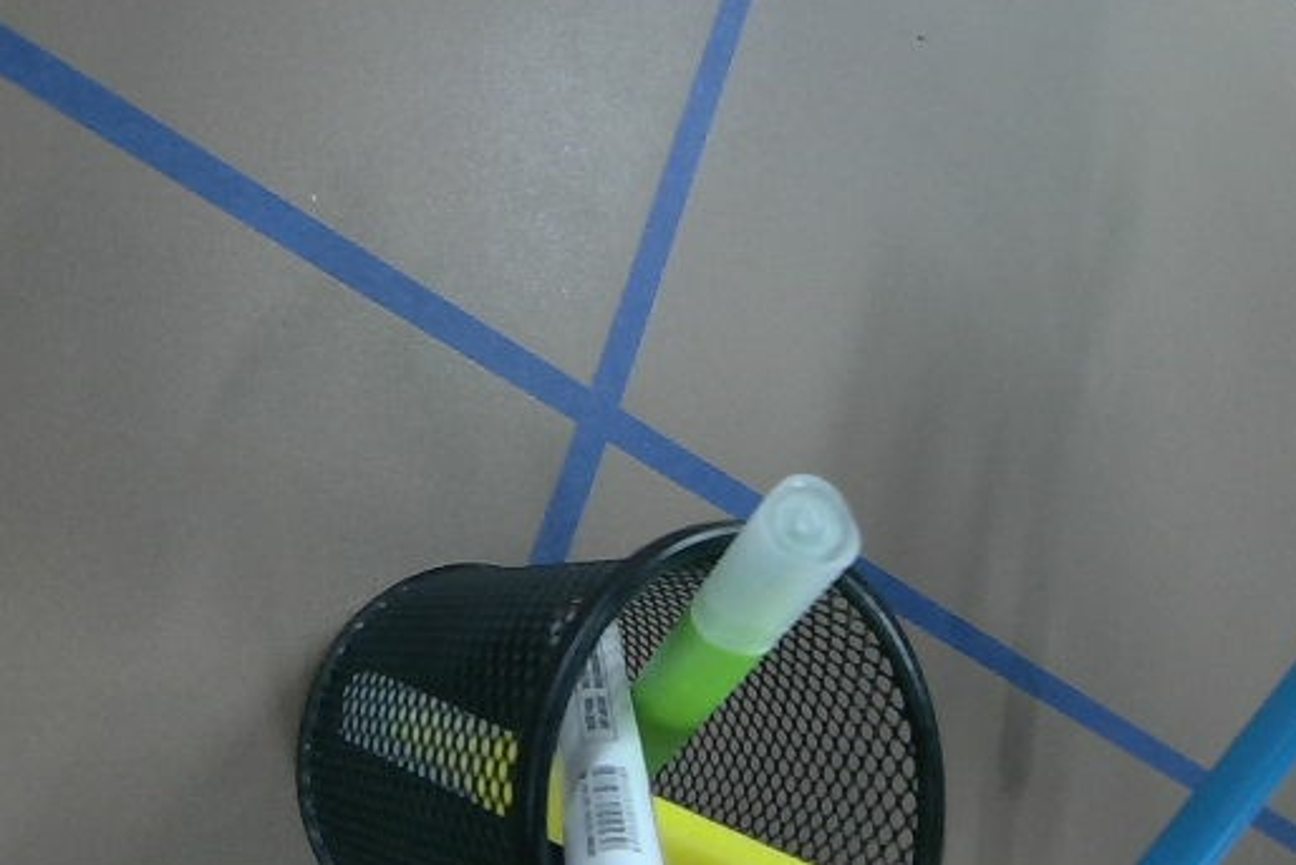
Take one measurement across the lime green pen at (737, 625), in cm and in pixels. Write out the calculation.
Physical size ≈ 1.5 cm
Endpoints: (700, 591), (766, 652)
Apparent size = √((766 − 700)² + (652 − 591)²) = 90 px
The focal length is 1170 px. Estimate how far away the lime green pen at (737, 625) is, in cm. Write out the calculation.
Distance = focal length × physical size / apparent size = 1170 × 1.5 / 90 = 19.5 cm
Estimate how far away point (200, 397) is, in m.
0.248
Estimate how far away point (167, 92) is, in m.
0.255
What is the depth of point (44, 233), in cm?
23.6
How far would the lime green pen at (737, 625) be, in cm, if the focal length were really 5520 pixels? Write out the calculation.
Distance = focal length × physical size / apparent size = 5520 × 1.5 / 90 = 92.0 cm
